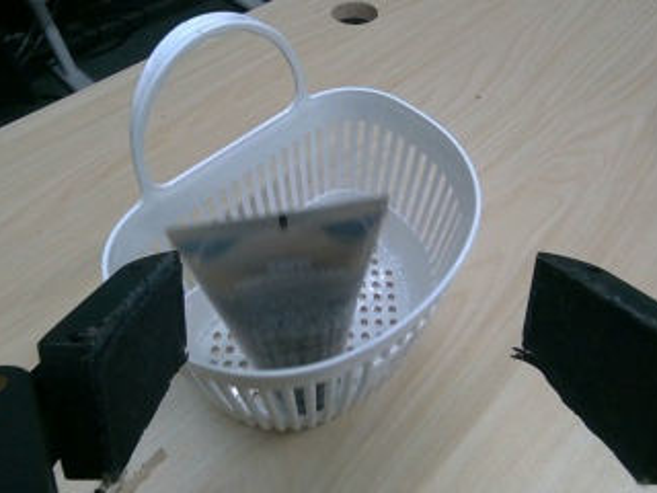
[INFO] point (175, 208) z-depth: 19.3 centimeters
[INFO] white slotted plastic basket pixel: (415, 175)
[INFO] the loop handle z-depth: 41.9 centimeters
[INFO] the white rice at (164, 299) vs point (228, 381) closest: No white rice in this image
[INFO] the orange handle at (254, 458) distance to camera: Orange handle not found
